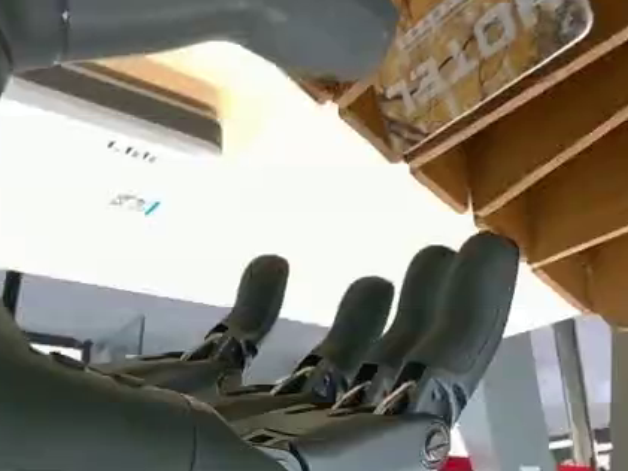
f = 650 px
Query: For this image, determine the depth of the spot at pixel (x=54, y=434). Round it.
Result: about 8 cm
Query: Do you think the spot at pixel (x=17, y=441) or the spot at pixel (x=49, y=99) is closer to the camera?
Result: the spot at pixel (x=17, y=441)
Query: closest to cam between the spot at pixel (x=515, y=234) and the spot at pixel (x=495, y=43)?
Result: the spot at pixel (x=495, y=43)
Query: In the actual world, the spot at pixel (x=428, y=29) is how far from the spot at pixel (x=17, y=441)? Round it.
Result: about 11 cm
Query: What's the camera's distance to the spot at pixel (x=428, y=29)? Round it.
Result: about 14 cm
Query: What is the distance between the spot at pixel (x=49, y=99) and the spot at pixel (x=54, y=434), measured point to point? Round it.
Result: about 24 cm
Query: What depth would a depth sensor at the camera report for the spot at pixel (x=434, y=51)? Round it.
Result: about 14 cm
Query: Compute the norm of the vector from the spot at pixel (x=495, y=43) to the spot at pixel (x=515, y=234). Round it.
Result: about 8 cm
